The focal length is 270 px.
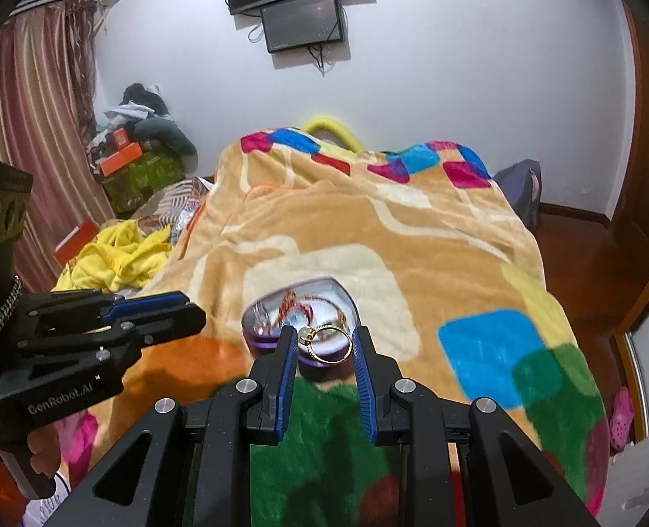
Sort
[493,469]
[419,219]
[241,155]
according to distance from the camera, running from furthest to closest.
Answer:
[241,155], [419,219], [493,469]

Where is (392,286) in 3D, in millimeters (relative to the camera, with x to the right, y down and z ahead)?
(68, 23, 266)

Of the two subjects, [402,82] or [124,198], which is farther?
[124,198]

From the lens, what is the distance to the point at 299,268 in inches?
12.32

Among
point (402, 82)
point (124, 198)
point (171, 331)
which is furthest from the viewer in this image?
point (124, 198)

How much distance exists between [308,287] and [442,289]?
0.132 m

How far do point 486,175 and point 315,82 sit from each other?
1.038 m

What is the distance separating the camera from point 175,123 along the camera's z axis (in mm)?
1372

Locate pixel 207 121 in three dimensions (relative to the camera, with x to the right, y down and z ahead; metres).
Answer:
(-0.728, -0.894, 1.401)

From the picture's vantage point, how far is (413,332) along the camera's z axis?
0.220 m

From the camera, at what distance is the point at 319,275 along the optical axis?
30.1 cm

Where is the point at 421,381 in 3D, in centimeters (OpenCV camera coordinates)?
(7.3, 8.8, 17.7)

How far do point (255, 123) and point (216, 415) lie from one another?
161.5 centimetres

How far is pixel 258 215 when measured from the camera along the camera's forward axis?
1.333ft

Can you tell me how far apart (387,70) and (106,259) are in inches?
54.52

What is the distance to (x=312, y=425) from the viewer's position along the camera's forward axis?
6.46 inches

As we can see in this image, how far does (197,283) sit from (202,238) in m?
0.276

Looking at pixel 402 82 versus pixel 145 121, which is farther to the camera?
pixel 145 121

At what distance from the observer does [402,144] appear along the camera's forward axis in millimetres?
1303

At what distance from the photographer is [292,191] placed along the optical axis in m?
0.524

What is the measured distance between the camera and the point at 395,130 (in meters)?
1.261

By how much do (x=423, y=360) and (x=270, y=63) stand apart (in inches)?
59.73

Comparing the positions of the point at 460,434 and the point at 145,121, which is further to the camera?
the point at 145,121
